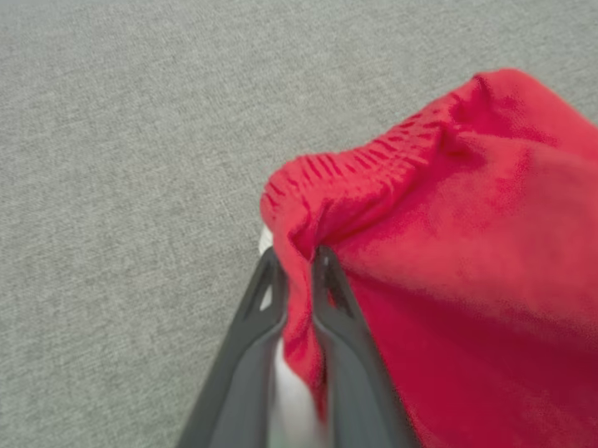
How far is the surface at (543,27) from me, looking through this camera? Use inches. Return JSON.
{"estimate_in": 7.6}
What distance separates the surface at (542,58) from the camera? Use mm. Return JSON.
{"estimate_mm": 179}
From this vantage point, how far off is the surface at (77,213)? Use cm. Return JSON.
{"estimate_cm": 13.4}
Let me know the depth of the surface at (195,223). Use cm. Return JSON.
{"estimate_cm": 13.2}
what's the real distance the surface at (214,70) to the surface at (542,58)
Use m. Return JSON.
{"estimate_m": 0.142}
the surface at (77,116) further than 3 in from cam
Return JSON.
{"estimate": true}
